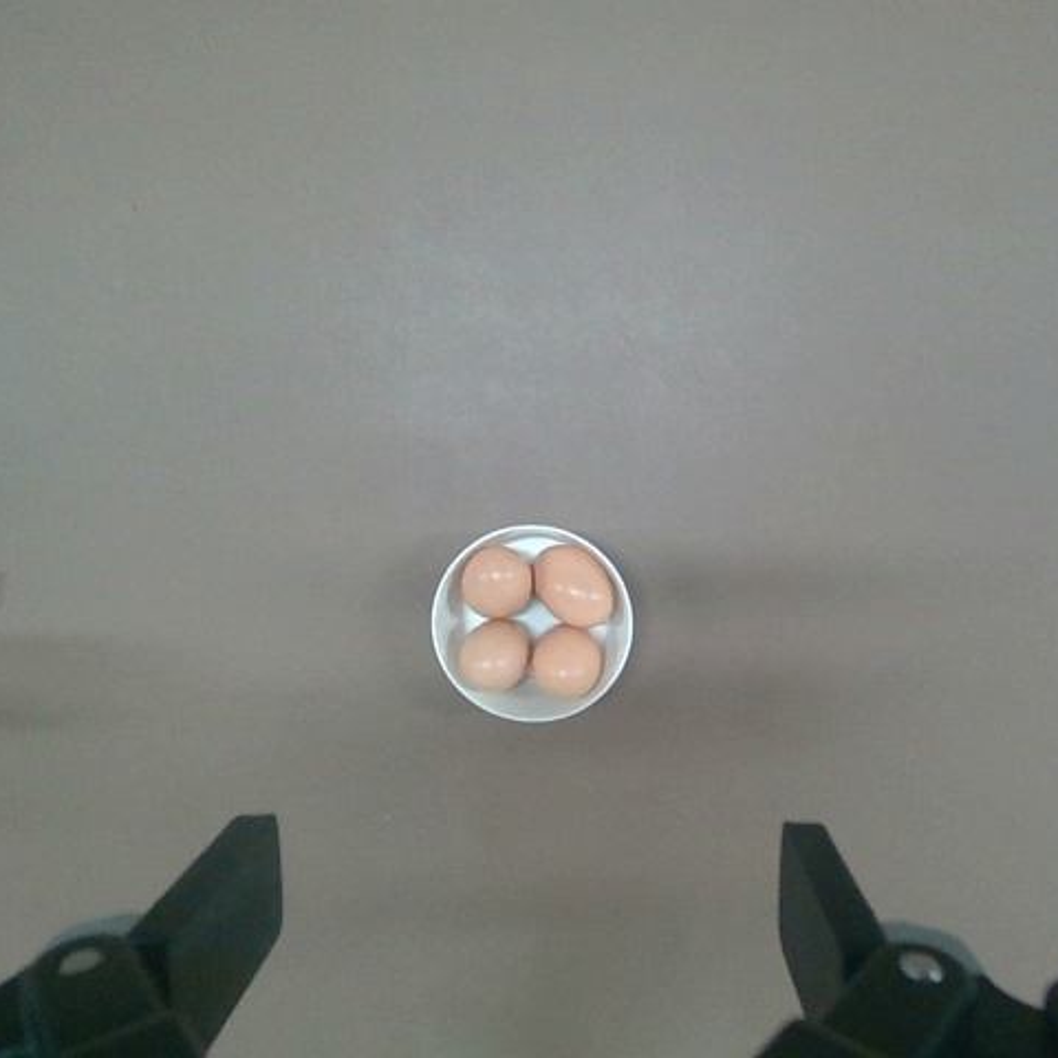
Please, the length of the brown egg at <571, 583>? No need to be exact.
2 in

How about the brown egg at <571, 583>, does it exceed 1 in across?
a. Yes
b. No
a

Measured side to side, is the bowl larger than 4 in?
a. Yes
b. No
a

How far is the brown egg at <571, 583> from where the picture was taken?
a. 20 in
b. 12 in
a

If you measured straight from the brown egg at <571, 583> to the bowl at <523, 704> with a ruler, what would you get? No need to be exact.
3 in

